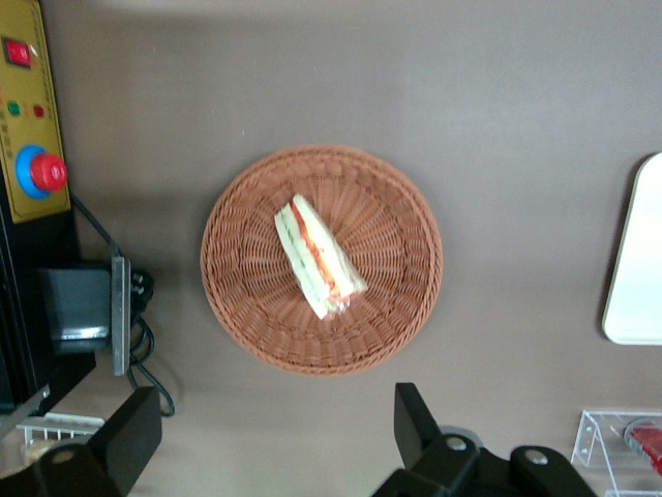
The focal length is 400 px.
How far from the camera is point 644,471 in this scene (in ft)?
2.067

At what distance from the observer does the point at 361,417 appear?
23.85 inches

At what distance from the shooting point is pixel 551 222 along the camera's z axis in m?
0.532

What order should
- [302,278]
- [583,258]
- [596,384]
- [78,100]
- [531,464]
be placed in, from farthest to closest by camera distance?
[596,384], [583,258], [78,100], [302,278], [531,464]

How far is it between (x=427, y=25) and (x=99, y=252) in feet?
1.666

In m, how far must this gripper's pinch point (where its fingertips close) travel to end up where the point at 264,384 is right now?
0.459

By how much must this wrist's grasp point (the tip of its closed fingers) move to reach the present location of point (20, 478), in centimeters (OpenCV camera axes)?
(-6.4, 0.2, -6.6)

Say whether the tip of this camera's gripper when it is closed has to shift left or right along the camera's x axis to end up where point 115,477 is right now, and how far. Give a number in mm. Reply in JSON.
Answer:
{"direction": "left", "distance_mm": 49}

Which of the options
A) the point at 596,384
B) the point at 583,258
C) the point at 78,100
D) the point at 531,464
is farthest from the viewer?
the point at 596,384

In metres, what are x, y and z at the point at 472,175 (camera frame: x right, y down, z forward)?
(0.178, -0.101, 0.515)

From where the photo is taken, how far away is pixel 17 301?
0.422 meters

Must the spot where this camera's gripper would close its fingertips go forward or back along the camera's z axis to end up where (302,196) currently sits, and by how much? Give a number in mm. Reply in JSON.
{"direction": "forward", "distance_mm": 341}

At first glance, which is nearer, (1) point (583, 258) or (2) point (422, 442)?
(2) point (422, 442)

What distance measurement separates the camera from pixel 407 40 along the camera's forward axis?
1.557ft

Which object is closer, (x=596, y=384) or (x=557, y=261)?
(x=557, y=261)

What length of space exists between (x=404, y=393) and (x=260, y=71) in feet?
1.484

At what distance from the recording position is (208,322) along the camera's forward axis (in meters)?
0.565

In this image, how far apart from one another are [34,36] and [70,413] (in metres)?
0.513

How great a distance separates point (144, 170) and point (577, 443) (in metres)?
0.747

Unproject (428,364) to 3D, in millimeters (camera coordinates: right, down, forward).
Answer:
(138, 162, 584)

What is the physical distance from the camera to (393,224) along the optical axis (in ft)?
1.692

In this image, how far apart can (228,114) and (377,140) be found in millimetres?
187

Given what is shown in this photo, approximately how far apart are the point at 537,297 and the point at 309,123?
390mm

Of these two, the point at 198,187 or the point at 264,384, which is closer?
the point at 198,187

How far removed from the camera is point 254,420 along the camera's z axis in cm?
60.7

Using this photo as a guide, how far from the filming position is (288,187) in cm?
50.5

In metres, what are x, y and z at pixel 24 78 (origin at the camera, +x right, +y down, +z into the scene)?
(-0.326, -0.185, 0.421)
